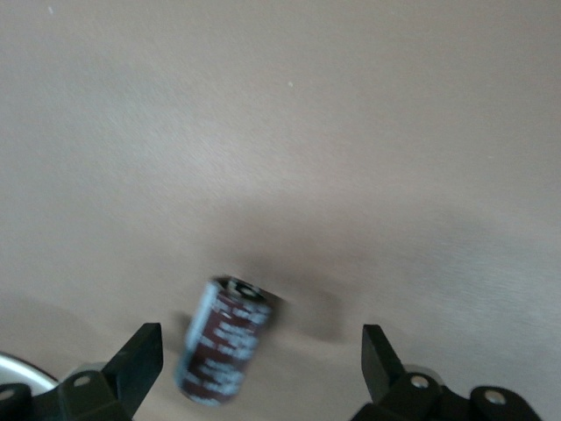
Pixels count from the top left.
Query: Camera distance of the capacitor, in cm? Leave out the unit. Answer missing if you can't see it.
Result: 13.6
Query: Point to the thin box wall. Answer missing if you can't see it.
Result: missing
